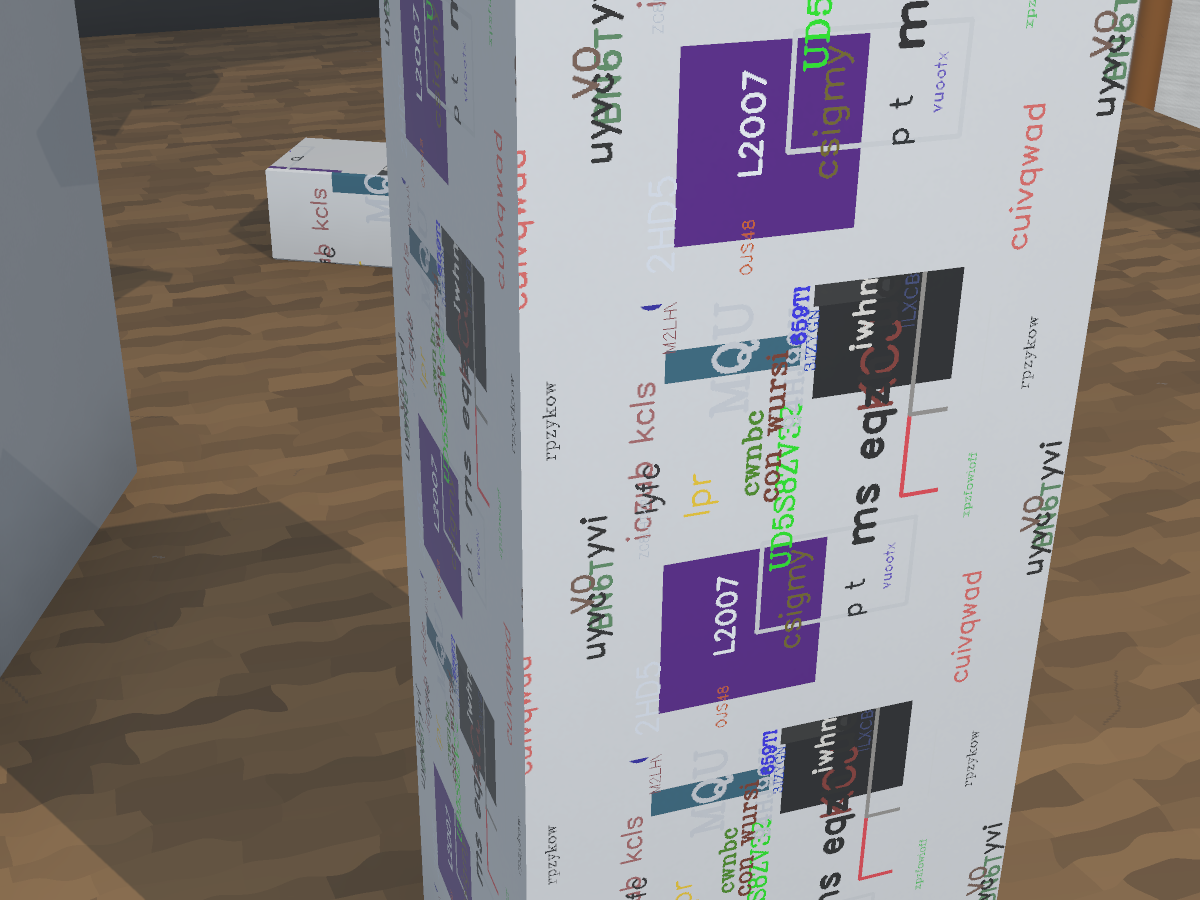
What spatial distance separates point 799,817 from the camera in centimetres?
22.0

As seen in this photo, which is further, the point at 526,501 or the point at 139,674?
the point at 139,674

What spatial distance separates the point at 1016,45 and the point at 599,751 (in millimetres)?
98

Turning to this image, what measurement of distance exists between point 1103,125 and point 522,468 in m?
0.079

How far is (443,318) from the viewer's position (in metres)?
0.208

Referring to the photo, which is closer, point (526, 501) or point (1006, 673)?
point (526, 501)

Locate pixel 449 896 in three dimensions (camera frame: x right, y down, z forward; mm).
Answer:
(-25, 73, 263)

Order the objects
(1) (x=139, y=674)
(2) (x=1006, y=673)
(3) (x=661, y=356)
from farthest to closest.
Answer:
(1) (x=139, y=674)
(2) (x=1006, y=673)
(3) (x=661, y=356)

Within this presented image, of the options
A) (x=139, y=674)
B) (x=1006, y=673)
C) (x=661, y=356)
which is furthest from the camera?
(x=139, y=674)

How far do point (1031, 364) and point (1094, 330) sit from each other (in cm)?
39.0

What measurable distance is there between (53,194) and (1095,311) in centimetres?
36.7

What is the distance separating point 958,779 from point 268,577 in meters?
0.231

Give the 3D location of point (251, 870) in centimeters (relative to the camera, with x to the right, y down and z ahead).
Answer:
(-6.8, 8.3, 31.6)

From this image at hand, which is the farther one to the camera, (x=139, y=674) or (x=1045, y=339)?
(x=139, y=674)

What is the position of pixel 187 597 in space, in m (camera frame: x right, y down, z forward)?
(-0.104, 0.037, 0.406)

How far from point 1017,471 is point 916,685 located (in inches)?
1.29

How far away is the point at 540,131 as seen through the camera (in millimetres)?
165

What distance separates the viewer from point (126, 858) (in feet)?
1.047

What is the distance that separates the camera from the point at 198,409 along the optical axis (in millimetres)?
504

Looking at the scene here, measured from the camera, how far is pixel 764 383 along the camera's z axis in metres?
0.188

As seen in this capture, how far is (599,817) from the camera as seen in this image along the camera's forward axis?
208 millimetres

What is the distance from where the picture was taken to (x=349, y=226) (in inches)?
24.11

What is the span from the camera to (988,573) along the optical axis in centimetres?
21.3
